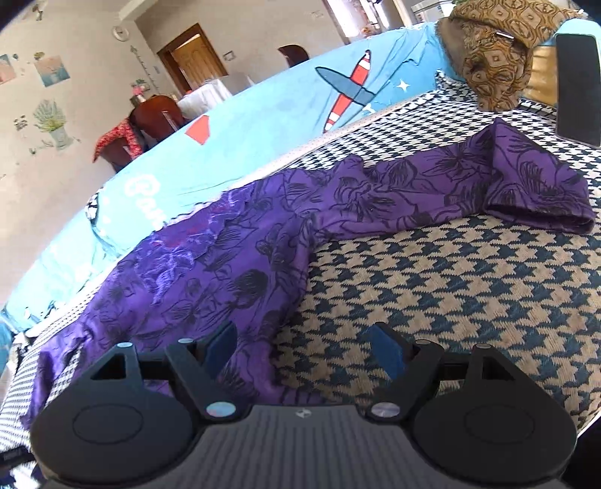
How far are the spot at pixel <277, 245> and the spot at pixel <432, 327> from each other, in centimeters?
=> 18 centimeters
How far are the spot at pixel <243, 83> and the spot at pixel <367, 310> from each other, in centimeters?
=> 238 centimeters
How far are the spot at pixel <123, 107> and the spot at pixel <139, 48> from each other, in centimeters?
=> 108 centimeters
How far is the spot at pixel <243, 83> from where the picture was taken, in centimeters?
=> 195 centimeters
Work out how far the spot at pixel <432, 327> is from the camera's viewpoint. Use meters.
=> 0.16 meters
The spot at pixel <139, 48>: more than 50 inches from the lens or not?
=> yes
